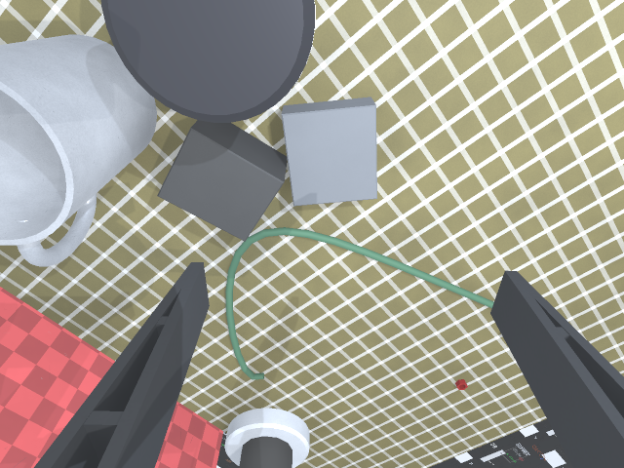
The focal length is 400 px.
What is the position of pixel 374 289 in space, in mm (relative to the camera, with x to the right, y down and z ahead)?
(53, 47, 335)

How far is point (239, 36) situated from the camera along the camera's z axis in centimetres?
13.8

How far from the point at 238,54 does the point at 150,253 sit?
0.22 metres

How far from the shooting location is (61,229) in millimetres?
304

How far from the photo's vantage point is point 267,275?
1.073 feet

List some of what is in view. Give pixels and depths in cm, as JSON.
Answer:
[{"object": "can", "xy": [214, 52], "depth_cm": 14.1}, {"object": "box", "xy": [224, 176], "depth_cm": 23.4}, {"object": "nut", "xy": [461, 384], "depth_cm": 39.0}, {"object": "mug", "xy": [80, 128], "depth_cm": 17.4}]

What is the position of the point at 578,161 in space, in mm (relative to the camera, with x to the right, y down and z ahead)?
(187, -51, 278)

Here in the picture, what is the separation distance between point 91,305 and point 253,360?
0.15 metres

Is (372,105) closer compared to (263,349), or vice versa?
(372,105)

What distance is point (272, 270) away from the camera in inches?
12.78

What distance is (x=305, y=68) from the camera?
0.25 m

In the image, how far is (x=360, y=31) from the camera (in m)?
0.24

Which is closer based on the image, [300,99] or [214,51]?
[214,51]

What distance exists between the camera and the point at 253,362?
1.245 feet

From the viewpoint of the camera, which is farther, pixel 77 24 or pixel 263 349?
pixel 263 349

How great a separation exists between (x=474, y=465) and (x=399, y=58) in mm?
1979

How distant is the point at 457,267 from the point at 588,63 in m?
0.16

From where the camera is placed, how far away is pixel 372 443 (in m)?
0.45
